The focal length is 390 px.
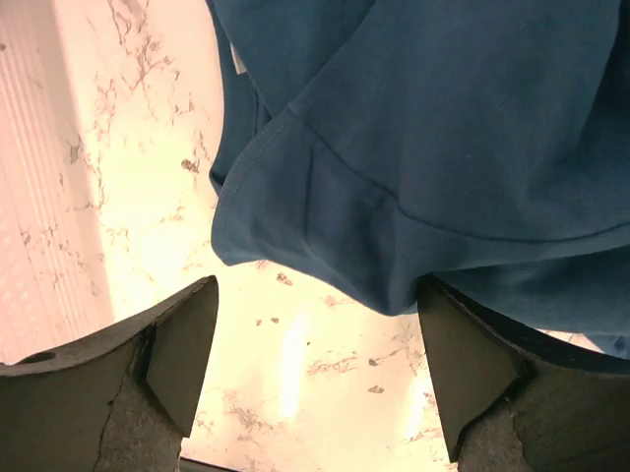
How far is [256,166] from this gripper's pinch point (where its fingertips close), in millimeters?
55

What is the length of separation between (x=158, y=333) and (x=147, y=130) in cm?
15.0

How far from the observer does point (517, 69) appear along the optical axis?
11.4 cm

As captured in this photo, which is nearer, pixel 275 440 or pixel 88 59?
pixel 88 59

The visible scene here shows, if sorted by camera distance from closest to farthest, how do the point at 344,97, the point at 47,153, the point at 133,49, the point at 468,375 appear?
the point at 468,375 < the point at 344,97 < the point at 133,49 < the point at 47,153

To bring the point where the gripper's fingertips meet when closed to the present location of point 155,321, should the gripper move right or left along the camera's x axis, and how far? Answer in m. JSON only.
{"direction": "left", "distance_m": 0.041}

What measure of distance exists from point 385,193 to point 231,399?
23.0 centimetres

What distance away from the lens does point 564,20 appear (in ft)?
0.363

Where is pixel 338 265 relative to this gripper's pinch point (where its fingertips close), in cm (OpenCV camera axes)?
(0.9, -0.8, 0.3)

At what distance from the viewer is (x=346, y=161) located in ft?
0.485

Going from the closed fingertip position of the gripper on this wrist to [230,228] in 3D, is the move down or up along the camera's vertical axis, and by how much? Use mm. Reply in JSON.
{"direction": "up", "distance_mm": 23}

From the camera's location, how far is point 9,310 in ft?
0.970

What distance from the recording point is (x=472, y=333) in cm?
9.6

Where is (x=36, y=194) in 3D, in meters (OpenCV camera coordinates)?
(-0.179, -0.027, 0.241)

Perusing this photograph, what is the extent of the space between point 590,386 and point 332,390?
23.8cm

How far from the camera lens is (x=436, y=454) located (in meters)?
0.285

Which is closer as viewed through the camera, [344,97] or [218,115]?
[344,97]

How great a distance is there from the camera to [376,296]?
153 millimetres

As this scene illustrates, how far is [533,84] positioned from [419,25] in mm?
41

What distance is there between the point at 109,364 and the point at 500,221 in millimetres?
113

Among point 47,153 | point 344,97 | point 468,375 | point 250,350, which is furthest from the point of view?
point 250,350

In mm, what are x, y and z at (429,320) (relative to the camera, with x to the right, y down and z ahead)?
(38, 29, 134)

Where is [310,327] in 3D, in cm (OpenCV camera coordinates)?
(-0.6, 5.9, 25.1)

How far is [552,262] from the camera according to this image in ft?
0.425

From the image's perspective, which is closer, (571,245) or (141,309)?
(571,245)

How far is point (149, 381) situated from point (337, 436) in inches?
9.62

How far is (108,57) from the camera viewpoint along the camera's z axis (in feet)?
0.636
